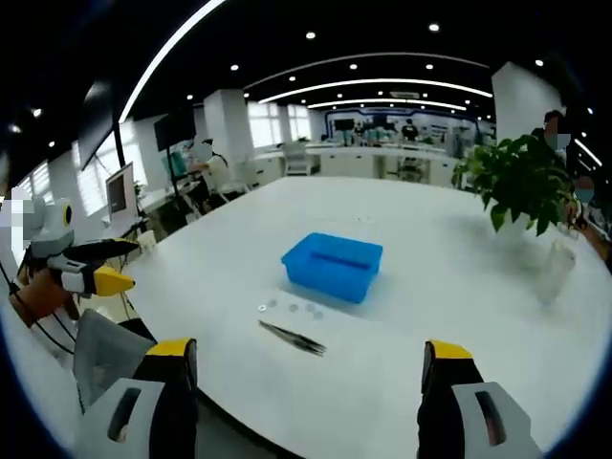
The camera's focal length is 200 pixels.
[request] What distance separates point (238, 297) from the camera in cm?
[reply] Around 37.3 cm.
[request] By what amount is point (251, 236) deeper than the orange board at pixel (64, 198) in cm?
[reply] The camera can't see the orange board from here.
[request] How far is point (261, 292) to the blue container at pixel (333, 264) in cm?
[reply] Somewhere around 16.0 cm.
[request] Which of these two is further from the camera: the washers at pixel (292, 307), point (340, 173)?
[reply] That's point (340, 173).
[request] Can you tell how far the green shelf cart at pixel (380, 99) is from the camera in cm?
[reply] I don't see any green shelf cart in this image.
